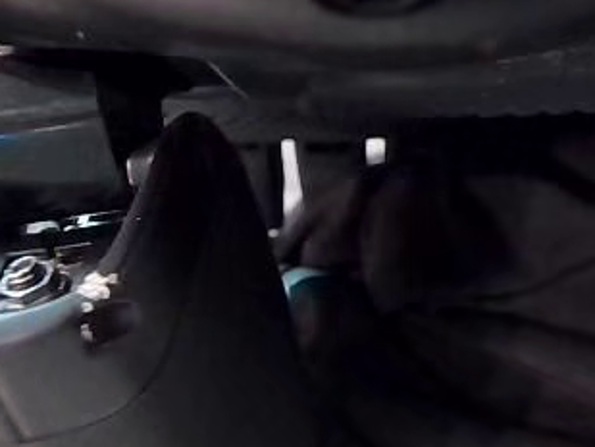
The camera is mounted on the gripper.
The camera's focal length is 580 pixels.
Depth to the spot at <122, 419>, please.
Answer: 6.1 cm
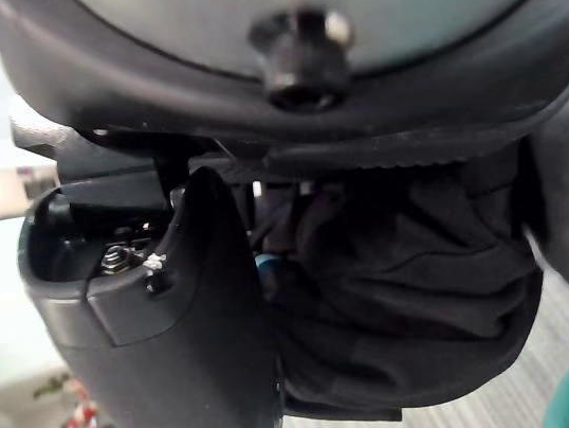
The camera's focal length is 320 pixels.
Depth to the spot at <147, 420>, please.
Answer: 6.8 cm
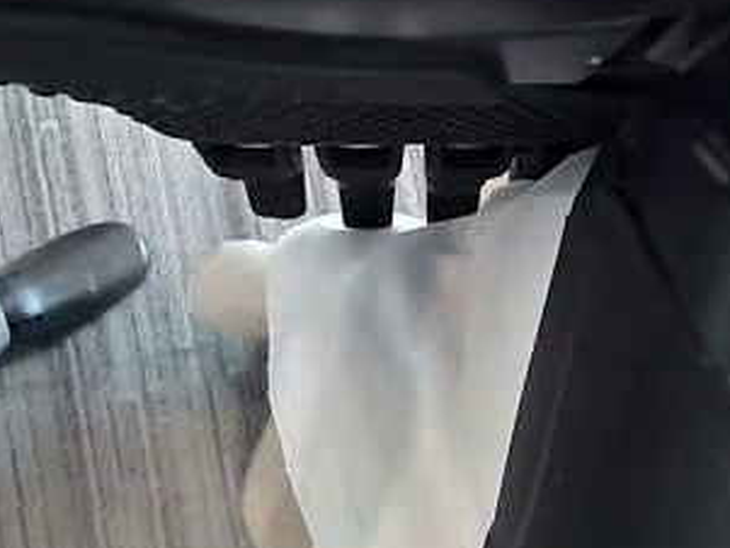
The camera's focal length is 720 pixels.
Depth to the spot at <90, 137>, please.
Answer: 59.9 cm
